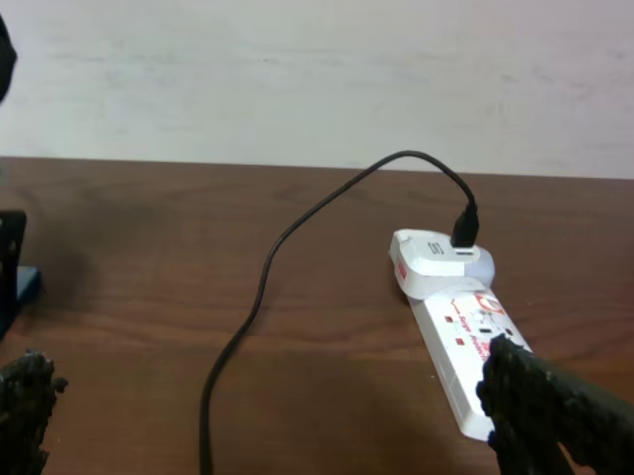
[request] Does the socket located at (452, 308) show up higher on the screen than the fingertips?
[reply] Yes.
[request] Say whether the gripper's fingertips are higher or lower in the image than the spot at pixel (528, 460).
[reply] Higher.
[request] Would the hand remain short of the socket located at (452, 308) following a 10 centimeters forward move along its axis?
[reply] Yes.
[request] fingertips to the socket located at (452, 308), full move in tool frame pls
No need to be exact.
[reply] 15 centimeters to the right; 11 centimeters down; 20 centimeters forward.
